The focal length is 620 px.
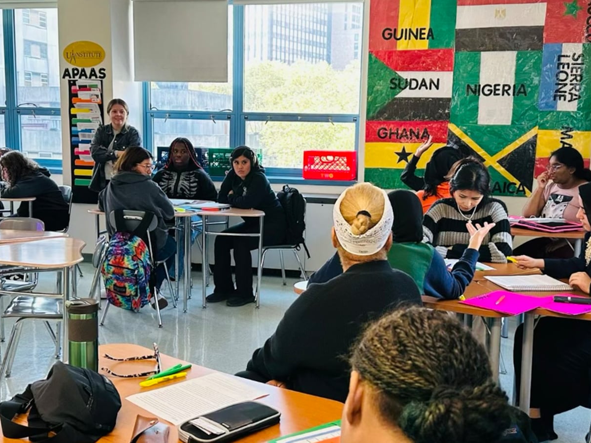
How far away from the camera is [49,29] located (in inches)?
272

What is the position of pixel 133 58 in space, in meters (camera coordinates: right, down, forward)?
(-1.66, -1.68, 6.50)

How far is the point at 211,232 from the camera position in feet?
18.6

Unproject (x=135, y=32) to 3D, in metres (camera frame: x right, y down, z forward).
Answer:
(-1.62, -1.93, 6.41)

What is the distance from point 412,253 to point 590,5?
156 inches

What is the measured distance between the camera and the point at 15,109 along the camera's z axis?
23.3 feet

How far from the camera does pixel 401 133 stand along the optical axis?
5.63 metres

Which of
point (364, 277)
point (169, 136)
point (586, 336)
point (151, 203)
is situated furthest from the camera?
point (169, 136)

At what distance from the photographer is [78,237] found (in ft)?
21.9

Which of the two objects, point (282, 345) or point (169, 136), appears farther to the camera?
point (169, 136)

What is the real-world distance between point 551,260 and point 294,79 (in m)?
3.86

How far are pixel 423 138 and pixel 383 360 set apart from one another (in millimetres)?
4972

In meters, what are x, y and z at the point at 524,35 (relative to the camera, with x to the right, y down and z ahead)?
(1.96, -1.60, 5.22)

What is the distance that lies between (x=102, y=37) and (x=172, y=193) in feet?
5.78

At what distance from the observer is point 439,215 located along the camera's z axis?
3.52 metres

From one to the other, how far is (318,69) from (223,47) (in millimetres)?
961

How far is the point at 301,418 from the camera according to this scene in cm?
145

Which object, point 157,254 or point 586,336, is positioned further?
point 157,254

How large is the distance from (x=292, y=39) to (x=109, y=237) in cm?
290

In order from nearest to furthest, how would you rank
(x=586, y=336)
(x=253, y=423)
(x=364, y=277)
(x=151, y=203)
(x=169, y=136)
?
1. (x=253, y=423)
2. (x=364, y=277)
3. (x=586, y=336)
4. (x=151, y=203)
5. (x=169, y=136)

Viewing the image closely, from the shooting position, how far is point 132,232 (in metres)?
4.38

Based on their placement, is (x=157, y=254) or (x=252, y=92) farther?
(x=252, y=92)

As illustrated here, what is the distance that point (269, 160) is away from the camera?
646 cm
